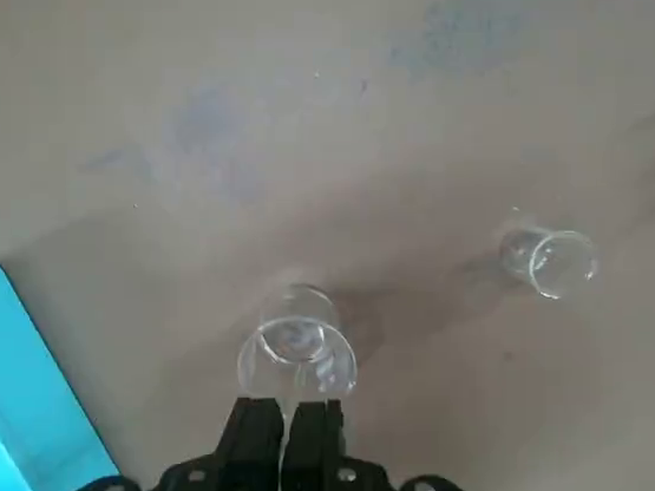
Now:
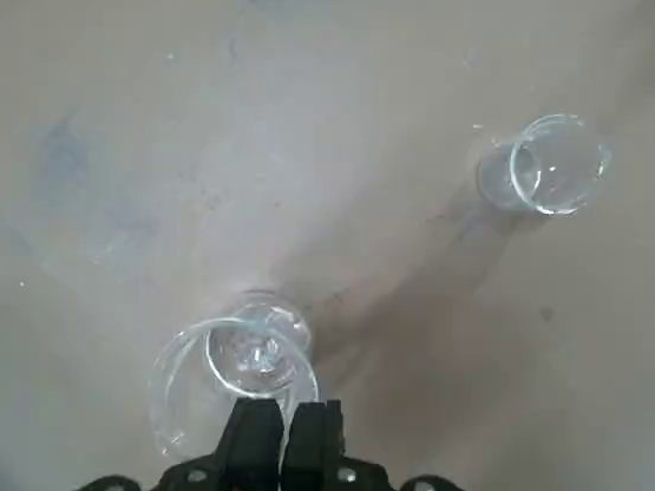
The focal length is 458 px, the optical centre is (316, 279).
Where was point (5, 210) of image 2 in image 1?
[144, 143]
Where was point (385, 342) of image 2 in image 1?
[391, 341]
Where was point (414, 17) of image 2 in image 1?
[505, 117]
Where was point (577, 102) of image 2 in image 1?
[590, 220]
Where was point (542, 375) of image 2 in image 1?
[489, 400]
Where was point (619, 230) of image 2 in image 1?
[581, 319]
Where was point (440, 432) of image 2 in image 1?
[405, 416]
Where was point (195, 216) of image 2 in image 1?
[290, 201]
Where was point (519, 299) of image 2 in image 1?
[496, 343]
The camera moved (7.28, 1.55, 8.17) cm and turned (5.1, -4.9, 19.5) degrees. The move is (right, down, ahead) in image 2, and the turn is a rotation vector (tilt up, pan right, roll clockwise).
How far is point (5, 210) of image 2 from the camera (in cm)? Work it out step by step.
In image 1: (144, 143)
Lens distortion: small
Corrected for the turn = (144, 143) rotated by (-5.1, 4.9, -19.5) degrees = (162, 244)
Parallax in x = 162 - 5 = 157 px
Pixels from centre = 162 - 316 = -154 px
Depth = (focal length * move right - pixels from centre * move ahead) / parallax = (458 * 7.28 - (-154) * 8.17) / 157 = (3334.24 - (-1258.18)) / 157 = 4592.42 / 157 = 29.3 cm
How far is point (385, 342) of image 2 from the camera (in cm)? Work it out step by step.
In image 1: (391, 341)
Lens distortion: small
Corrected for the turn = (391, 341) rotated by (-5.1, 4.9, -19.5) degrees = (457, 347)
Parallax in x = 457 - 385 = 72 px
Pixels from centre = 457 - 316 = 141 px
Depth = (focal length * move right - pixels from centre * move ahead) / parallax = (458 * 7.28 - 141 * 8.17) / 72 = (3334.24 - 1151.97) / 72 = 2182.27 / 72 = 30.3 cm
